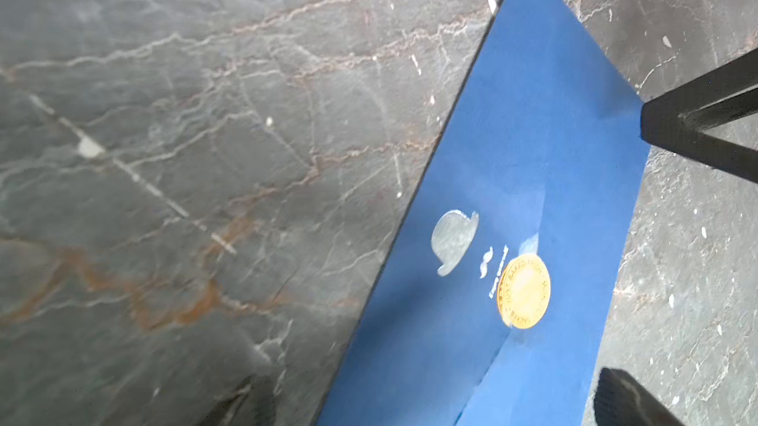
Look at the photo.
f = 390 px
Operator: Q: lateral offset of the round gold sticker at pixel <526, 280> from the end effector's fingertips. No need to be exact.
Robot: 3 cm right
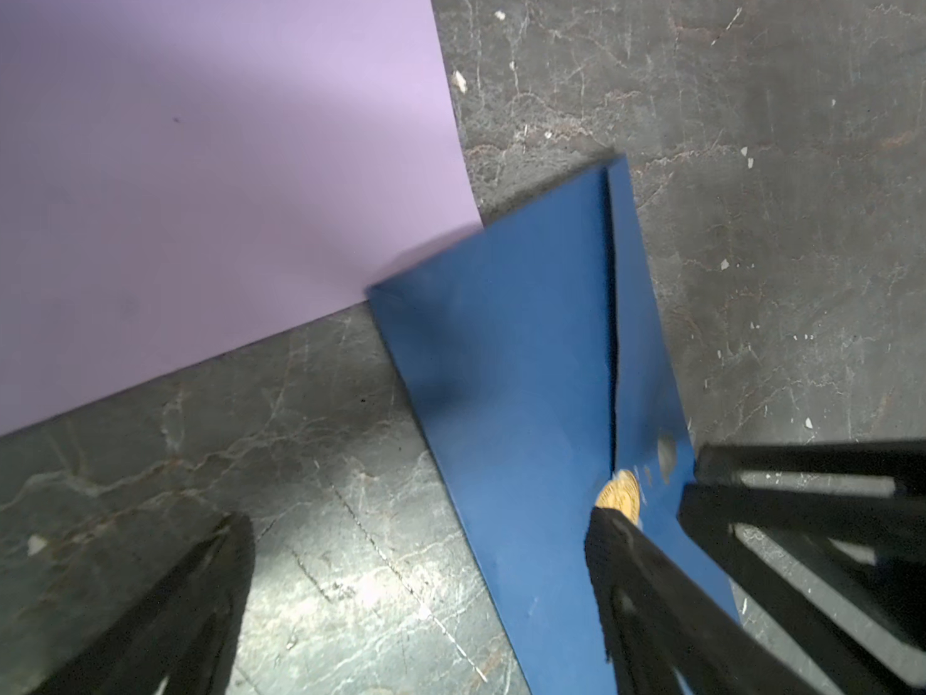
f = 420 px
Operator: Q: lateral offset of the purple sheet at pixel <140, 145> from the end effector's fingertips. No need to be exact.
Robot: 6 cm left
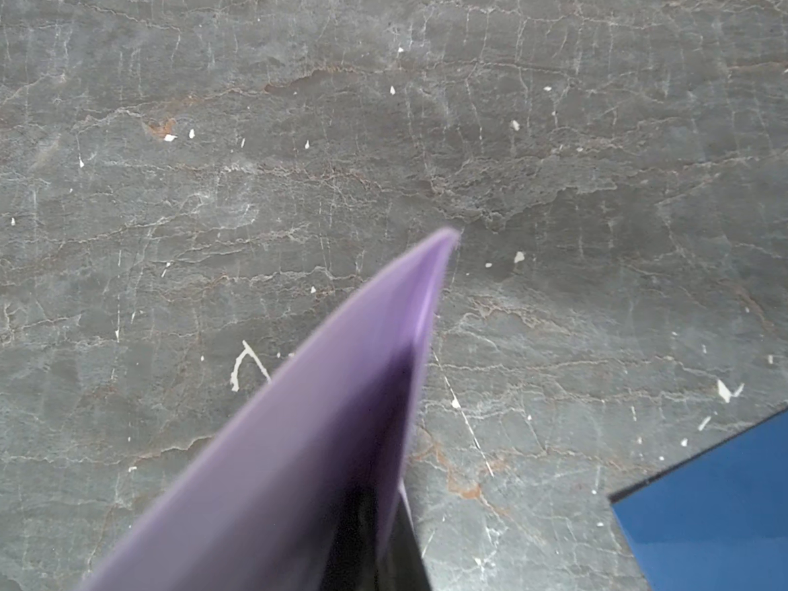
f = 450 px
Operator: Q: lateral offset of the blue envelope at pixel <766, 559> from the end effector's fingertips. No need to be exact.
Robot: 17 cm right
